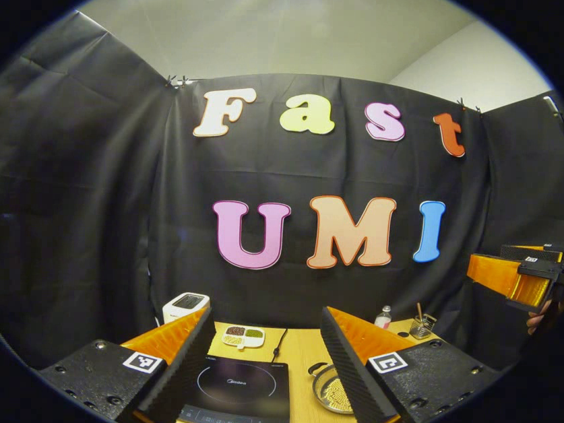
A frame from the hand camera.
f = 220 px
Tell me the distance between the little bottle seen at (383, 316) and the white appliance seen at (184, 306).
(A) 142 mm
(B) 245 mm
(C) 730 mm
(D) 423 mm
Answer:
(C) 730 mm
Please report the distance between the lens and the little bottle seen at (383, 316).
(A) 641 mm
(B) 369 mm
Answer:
(A) 641 mm
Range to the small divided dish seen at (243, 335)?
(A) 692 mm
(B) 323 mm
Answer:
(A) 692 mm
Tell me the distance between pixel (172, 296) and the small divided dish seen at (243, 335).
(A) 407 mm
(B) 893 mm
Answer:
(A) 407 mm
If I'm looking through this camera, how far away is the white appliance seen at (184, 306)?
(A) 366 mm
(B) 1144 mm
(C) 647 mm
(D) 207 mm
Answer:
(C) 647 mm
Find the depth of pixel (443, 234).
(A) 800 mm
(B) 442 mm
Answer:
(A) 800 mm
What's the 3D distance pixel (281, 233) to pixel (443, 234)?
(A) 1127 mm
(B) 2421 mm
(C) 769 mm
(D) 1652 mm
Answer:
(C) 769 mm
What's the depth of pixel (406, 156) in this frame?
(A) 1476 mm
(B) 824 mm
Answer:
(B) 824 mm
